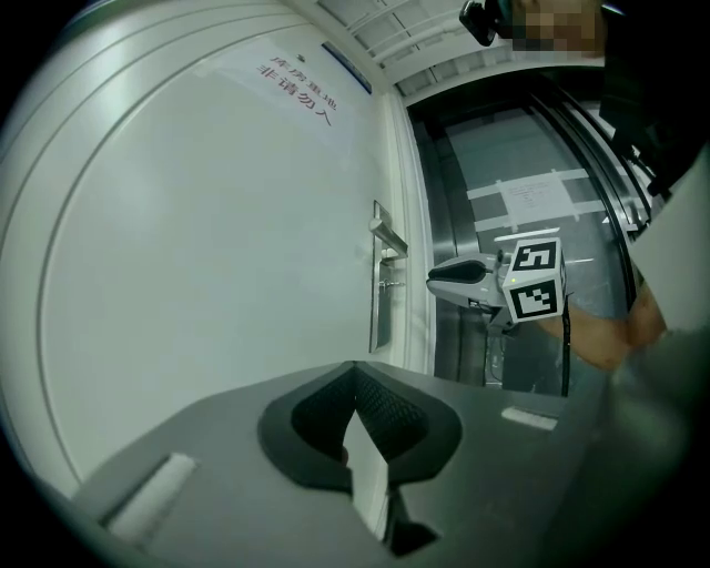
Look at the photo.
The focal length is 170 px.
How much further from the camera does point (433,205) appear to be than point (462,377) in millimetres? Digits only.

109

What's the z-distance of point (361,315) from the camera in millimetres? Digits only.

294

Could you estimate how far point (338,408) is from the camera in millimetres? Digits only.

84

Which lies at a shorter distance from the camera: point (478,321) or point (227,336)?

point (227,336)

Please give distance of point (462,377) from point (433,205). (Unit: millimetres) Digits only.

751

